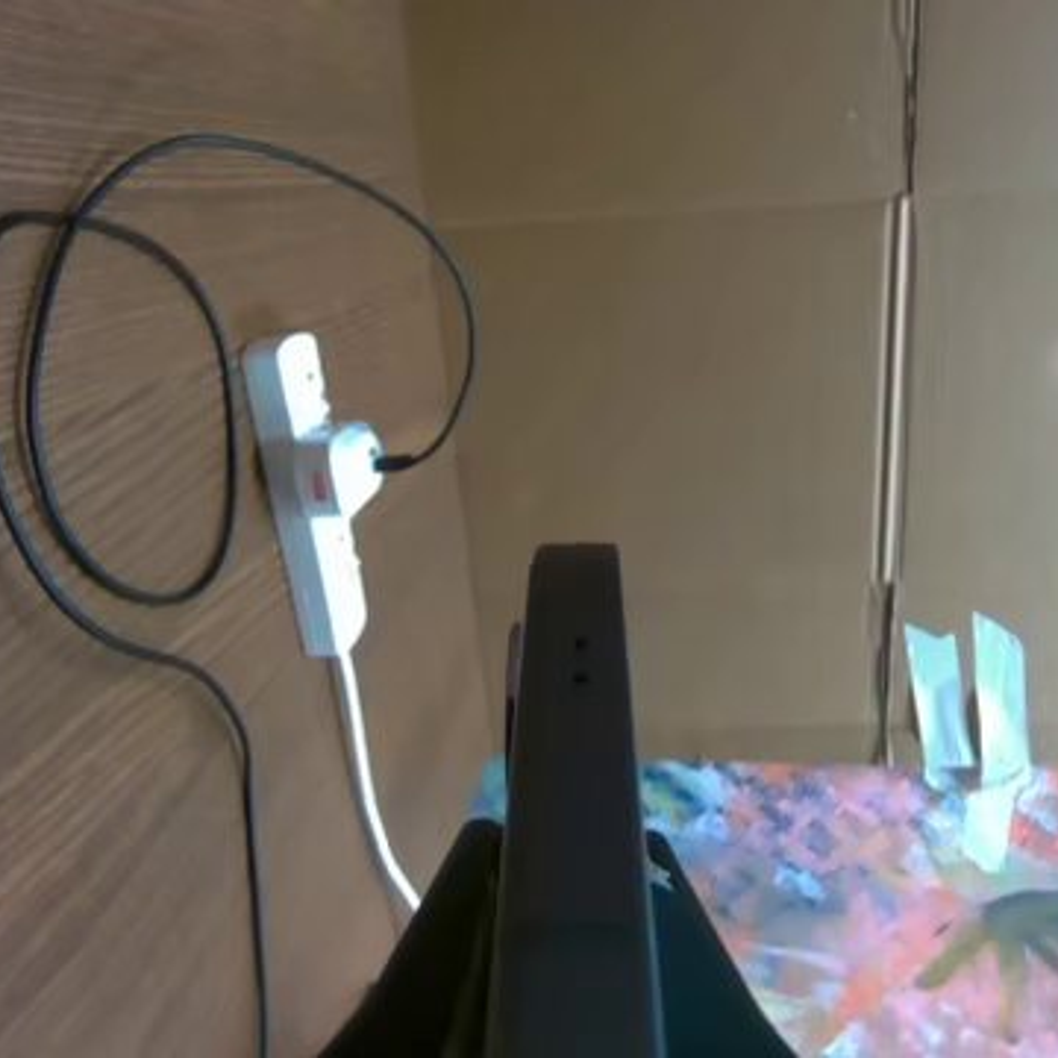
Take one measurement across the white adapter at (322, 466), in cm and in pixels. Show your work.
Actual span ~ 20.5 cm
Endpoints: (296, 332), (357, 638)
Span in the image = sqrt((357 - 296)**2 + (638 - 332)**2) = 312 px
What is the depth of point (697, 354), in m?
0.913
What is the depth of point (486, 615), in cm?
104.3
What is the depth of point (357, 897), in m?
0.689
